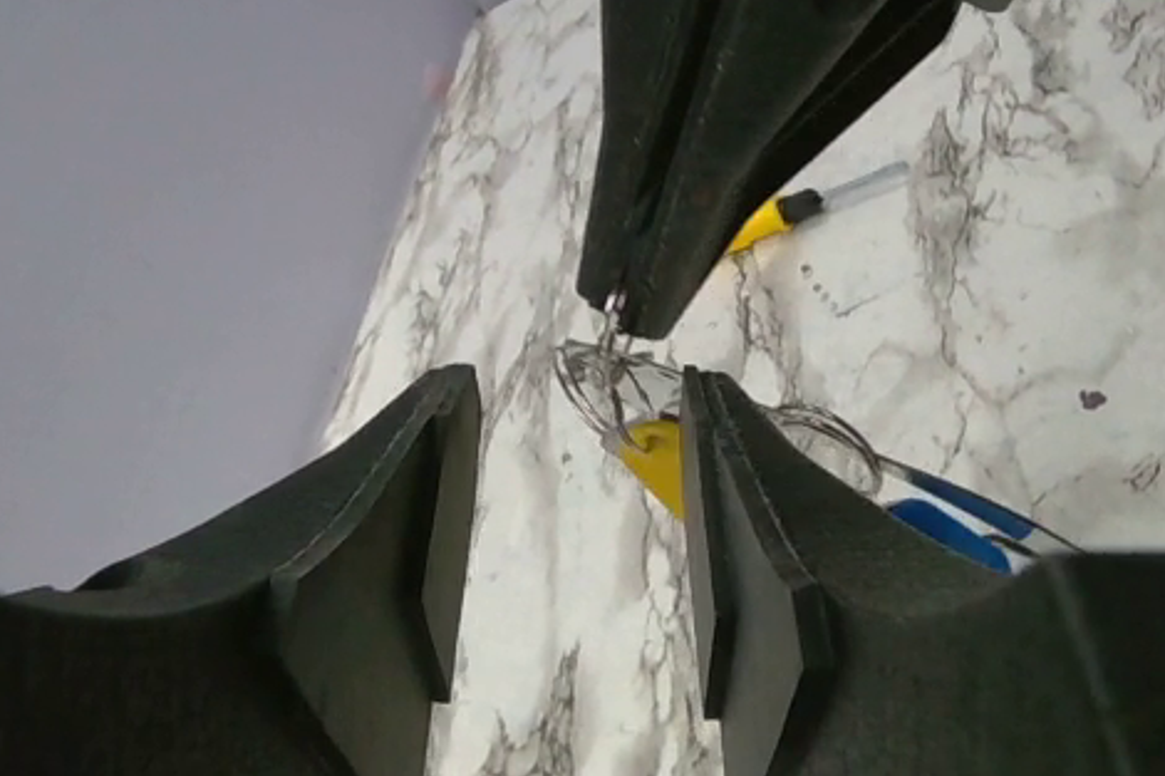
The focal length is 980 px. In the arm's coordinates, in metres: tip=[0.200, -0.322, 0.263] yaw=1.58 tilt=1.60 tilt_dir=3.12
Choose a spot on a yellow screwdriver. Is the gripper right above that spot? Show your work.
Yellow screwdriver: pixel (789, 216)
Going straight down, the gripper lands at: (1158, 743)
Offset right in the picture ≈ -0.080 m
Offset up in the picture ≈ 0.258 m
Picture right, in the arm's axes = (cos(yaw), sin(yaw)) = (cos(1.58), sin(1.58)) = (-0.009, 1.000)
Picture up, in the arm's axes = (-sin(yaw), cos(yaw)) = (-1.000, -0.009)
Move = offset right × picture right + offset up × picture up = -0.080 × (-0.009, 1.000) + 0.258 × (-1.000, -0.009) = (-0.257, -0.082) m
Goal = tip + move = (0.200, -0.322) + (-0.257, -0.082) = (-0.057, -0.404) m
Length of the move = √((-0.257)² + (-0.082)²) = 0.270 m
Lined up (within 0.02 m)? 0.270 ≥ 0.02, so no
